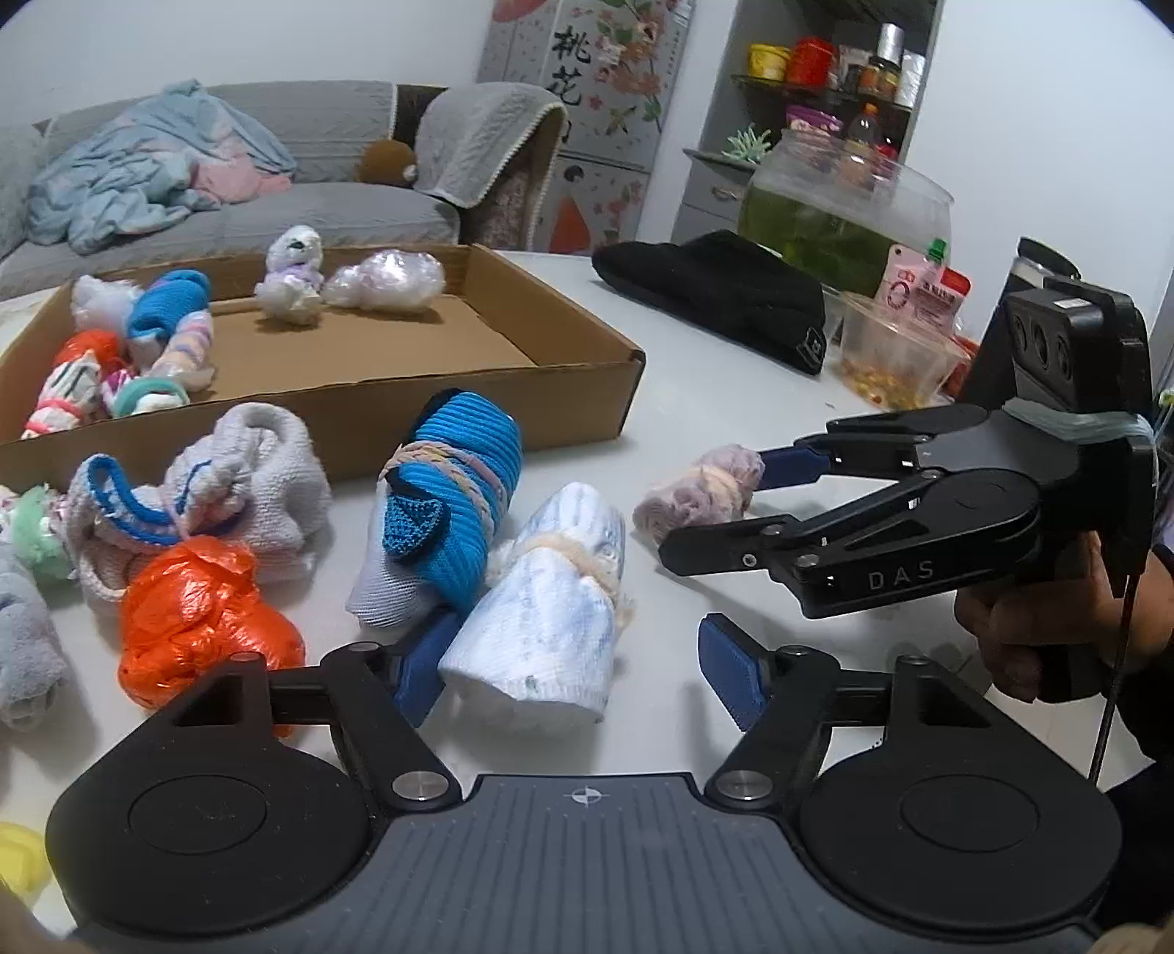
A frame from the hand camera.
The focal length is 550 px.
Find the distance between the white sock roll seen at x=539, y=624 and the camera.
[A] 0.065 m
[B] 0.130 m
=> [B]
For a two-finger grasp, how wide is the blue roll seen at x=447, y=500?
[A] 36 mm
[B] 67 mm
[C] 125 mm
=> [A]
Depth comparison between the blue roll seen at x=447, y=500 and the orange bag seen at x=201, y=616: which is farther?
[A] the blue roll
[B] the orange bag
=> [A]
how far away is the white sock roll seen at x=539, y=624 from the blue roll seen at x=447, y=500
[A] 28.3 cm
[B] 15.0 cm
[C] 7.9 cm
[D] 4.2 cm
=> [D]
